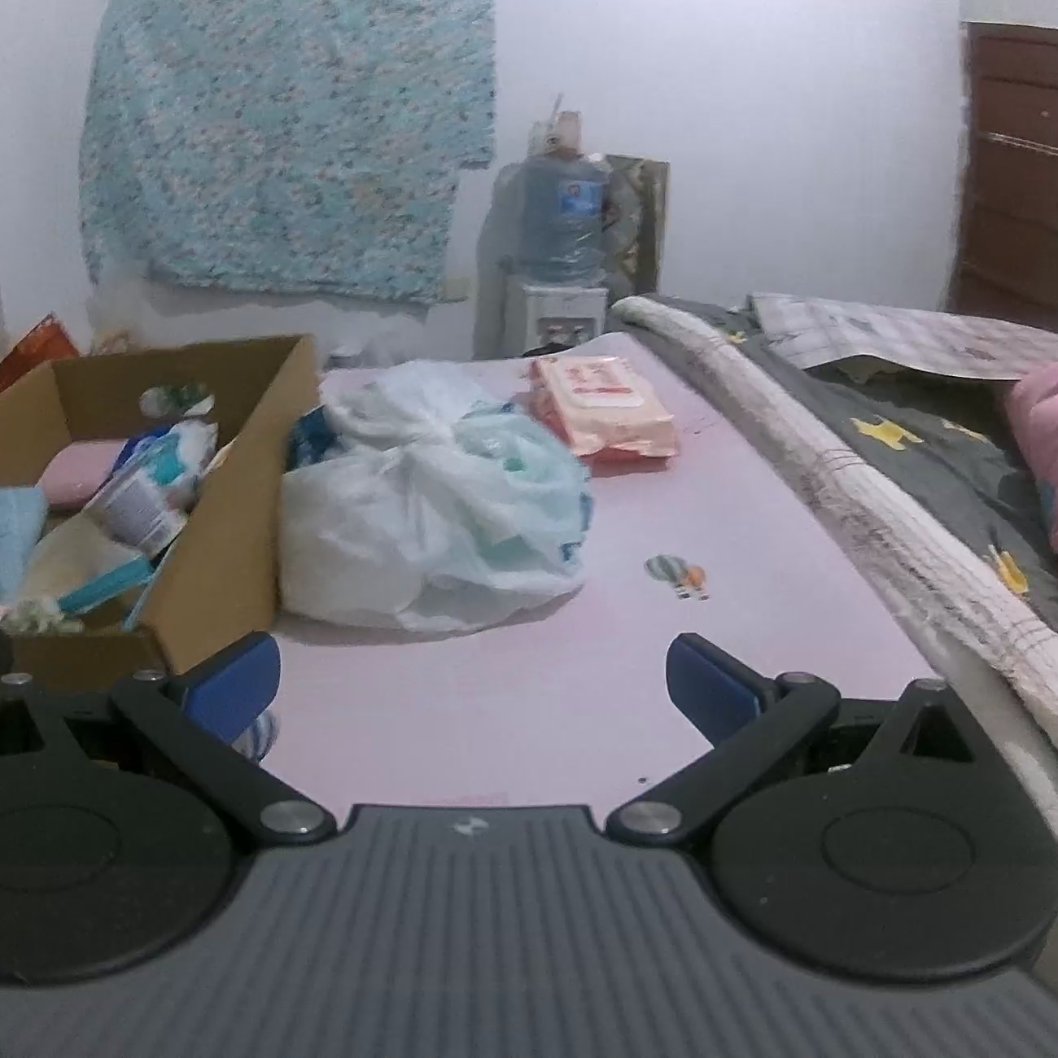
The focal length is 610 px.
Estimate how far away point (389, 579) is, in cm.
35.7
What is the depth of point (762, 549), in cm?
43.8
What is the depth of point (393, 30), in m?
1.51
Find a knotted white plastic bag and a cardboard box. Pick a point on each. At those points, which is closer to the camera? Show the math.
Knotted white plastic bag: pixel (451, 512), depth ≈ 37.2 cm
Cardboard box: pixel (216, 589), depth ≈ 27.4 cm
Comparison: 27.4 < 37.2
Answer: cardboard box
